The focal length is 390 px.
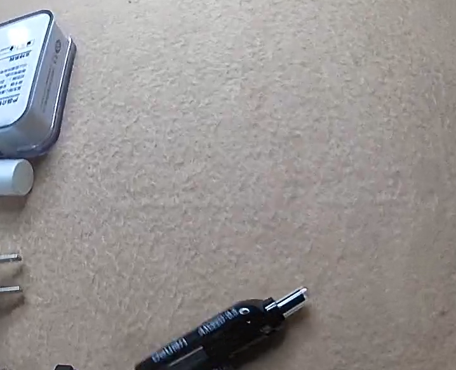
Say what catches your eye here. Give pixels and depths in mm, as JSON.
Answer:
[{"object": "black pen", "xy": [204, 342], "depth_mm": 111}]

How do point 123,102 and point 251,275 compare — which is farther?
point 123,102

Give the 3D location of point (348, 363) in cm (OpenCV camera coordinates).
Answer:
(4.2, 5.5, 11.5)

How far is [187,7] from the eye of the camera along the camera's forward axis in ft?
0.591

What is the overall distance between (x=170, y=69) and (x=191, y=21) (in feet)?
0.103

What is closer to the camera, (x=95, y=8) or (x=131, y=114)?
(x=131, y=114)

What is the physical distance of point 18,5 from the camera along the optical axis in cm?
20.5

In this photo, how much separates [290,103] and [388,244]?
64 mm

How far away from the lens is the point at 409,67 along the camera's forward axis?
0.156m

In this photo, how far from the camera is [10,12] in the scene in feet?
0.668

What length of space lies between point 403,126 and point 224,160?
0.241ft

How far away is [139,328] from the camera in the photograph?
4.91 inches

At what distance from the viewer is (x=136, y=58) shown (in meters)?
0.170

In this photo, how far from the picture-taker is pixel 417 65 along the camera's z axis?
0.513 feet

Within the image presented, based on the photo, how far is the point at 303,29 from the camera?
0.168 metres

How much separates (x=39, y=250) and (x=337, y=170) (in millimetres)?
117

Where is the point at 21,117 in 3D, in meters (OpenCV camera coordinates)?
(-0.078, -0.030, 0.137)

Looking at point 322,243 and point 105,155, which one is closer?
point 322,243
